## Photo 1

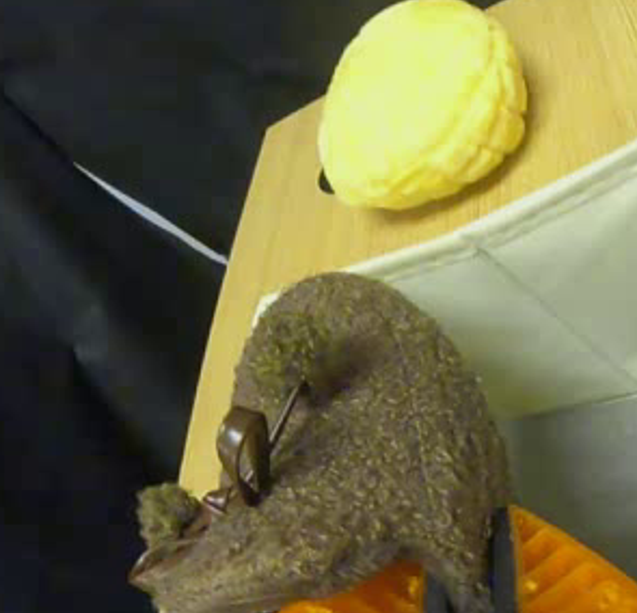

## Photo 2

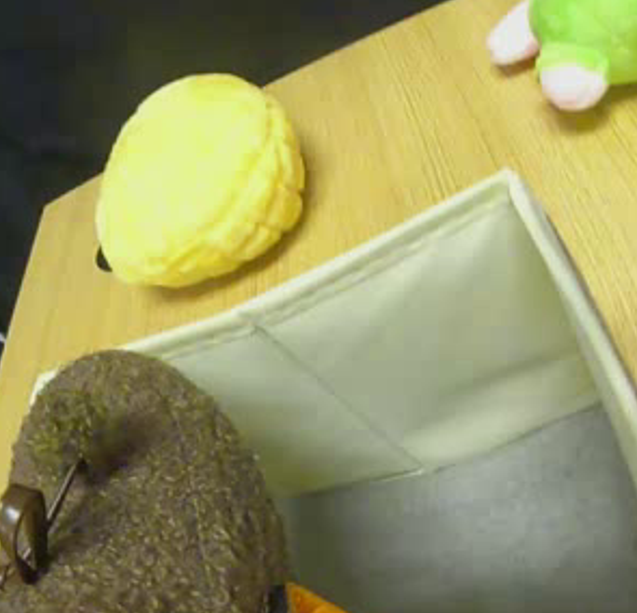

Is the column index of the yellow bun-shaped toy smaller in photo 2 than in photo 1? yes
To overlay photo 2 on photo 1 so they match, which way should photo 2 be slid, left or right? right
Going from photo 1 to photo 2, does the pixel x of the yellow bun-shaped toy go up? no
